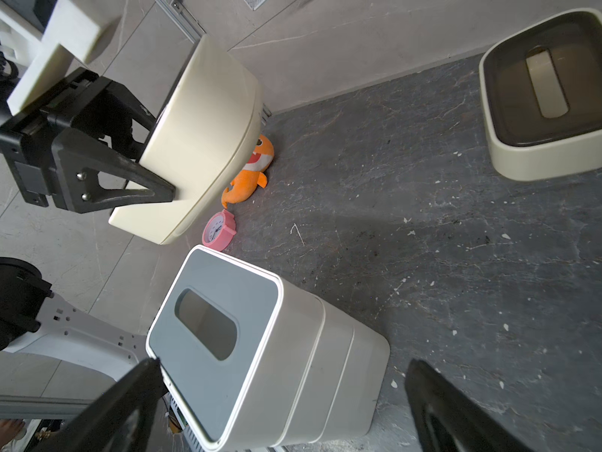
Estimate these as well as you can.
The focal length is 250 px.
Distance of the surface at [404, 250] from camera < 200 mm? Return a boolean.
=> False
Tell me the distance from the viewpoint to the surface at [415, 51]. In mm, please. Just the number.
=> 560
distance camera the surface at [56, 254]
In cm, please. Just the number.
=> 59.1
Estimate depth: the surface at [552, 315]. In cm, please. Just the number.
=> 28.0
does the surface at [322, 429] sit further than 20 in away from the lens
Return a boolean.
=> False
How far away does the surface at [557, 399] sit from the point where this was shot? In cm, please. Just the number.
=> 25.3
